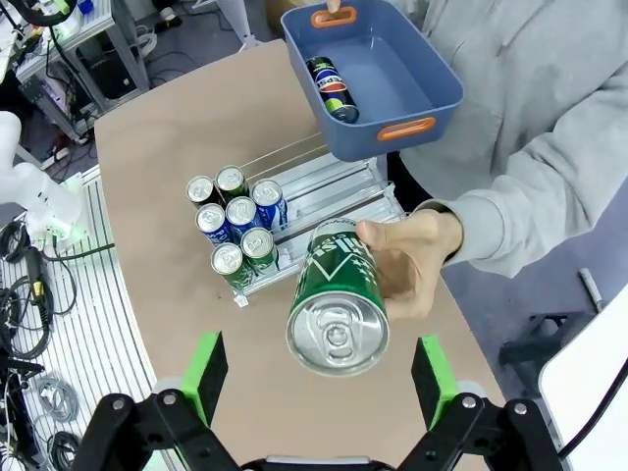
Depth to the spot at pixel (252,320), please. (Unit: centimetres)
65.3 centimetres
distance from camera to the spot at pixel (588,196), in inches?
14.5 inches
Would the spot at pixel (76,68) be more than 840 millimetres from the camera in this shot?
Yep
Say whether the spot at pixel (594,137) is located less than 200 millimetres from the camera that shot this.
Nope
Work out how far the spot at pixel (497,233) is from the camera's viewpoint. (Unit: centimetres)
34.3 centimetres
